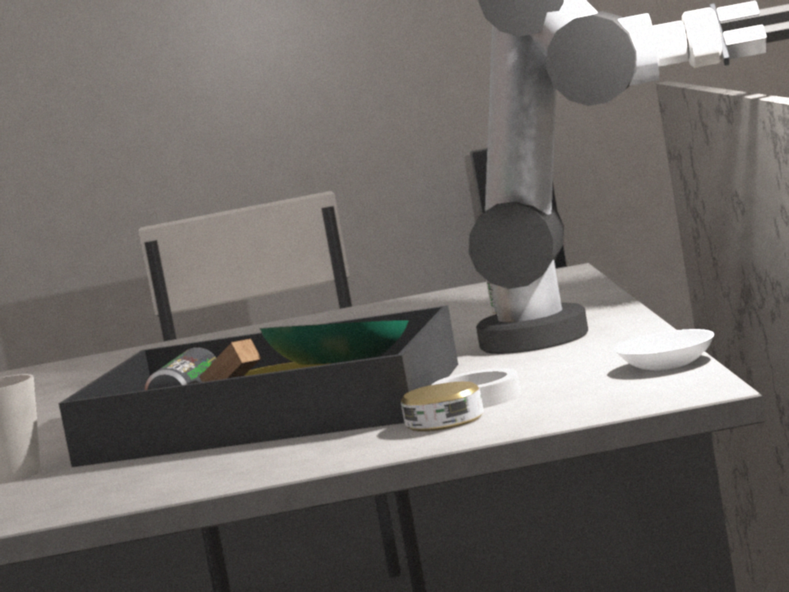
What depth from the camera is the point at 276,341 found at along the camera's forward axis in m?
2.309

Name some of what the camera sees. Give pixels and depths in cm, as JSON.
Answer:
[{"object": "can", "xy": [442, 406], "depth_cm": 211.1}]

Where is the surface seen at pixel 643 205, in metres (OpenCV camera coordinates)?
(0.692, -0.250, 5.577)

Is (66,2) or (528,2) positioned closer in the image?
(528,2)

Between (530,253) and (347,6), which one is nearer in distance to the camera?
(530,253)

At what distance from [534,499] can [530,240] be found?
242.7 centimetres

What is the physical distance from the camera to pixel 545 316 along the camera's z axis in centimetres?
249.5

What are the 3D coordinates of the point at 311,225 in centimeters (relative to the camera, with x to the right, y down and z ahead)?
(-17.5, -14.9, 426.9)

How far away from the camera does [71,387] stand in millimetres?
2829

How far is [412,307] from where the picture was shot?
300.4 centimetres

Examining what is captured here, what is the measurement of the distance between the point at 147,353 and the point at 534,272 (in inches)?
19.73

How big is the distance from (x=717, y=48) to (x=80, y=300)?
3.235 m

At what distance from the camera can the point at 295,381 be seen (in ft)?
7.228

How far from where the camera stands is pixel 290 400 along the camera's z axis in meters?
2.208

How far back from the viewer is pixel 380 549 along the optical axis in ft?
15.148

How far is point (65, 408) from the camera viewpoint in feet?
7.417

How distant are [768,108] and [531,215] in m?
0.311

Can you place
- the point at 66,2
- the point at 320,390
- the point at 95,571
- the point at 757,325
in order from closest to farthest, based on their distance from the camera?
the point at 320,390
the point at 757,325
the point at 95,571
the point at 66,2
